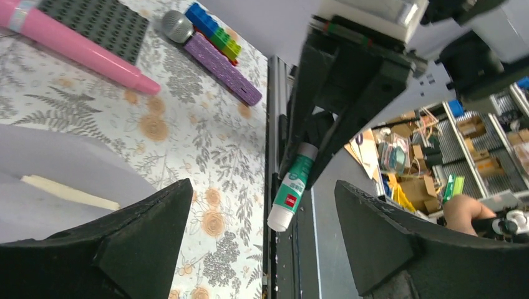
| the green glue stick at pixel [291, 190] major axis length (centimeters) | 7.8 |
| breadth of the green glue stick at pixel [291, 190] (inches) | 0.8 |
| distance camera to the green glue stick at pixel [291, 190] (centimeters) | 22.2 |
